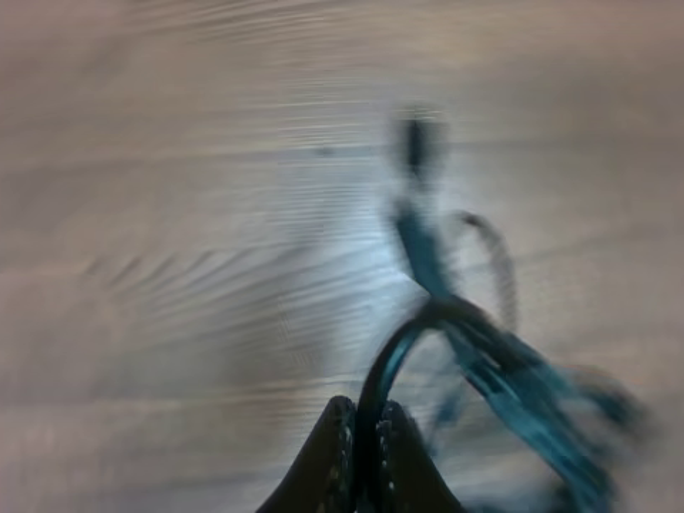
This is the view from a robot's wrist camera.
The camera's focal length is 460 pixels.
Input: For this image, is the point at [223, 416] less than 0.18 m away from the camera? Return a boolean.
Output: False
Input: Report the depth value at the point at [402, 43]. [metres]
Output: 0.460 m.
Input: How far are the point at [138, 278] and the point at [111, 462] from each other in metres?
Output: 0.155 m.
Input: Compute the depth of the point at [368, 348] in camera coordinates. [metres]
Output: 0.423 m.
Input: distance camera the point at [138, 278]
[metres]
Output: 0.416 m.
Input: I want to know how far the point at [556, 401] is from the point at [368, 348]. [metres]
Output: 0.183 m.
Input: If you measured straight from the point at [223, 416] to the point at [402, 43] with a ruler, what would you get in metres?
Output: 0.392 m.
